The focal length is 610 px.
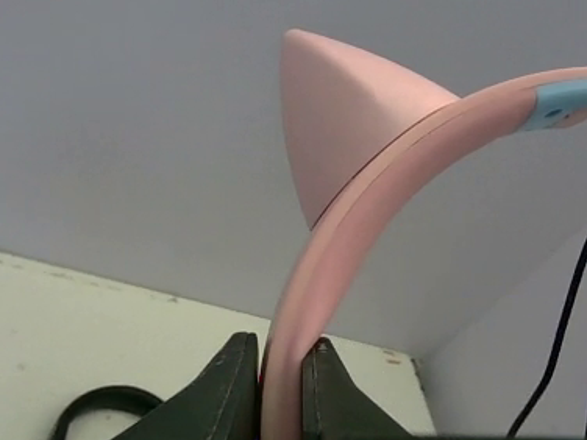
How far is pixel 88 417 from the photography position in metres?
0.649

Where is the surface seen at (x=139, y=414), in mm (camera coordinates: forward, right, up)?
(679, -175, -221)

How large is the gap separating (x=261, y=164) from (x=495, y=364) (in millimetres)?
522

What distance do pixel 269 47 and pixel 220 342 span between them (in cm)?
40.7

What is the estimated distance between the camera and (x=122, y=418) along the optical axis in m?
0.670

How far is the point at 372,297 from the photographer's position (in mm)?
936

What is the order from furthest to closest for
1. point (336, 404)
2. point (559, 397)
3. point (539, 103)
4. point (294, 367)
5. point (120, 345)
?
point (559, 397) → point (120, 345) → point (539, 103) → point (294, 367) → point (336, 404)

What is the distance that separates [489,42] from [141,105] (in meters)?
0.384

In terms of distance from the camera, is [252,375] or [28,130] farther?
[28,130]

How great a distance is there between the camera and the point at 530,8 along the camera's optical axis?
2.179 ft

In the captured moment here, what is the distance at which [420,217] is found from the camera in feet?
2.766

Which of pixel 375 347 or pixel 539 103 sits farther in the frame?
pixel 375 347

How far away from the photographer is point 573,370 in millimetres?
847

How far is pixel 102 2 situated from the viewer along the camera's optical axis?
23.12 inches

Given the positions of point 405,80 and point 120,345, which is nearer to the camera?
point 405,80

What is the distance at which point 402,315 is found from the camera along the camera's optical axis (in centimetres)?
98.3

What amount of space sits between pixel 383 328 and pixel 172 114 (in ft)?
1.695

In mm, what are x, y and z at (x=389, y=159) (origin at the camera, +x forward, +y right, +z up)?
(137, 21, 13)

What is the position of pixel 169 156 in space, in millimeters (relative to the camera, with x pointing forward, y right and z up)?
(709, -141, 71)

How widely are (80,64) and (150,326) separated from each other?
34.0 cm

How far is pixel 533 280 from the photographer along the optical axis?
95.8cm

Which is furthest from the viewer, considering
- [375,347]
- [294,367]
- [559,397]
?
[375,347]

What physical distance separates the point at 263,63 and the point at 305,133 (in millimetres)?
523
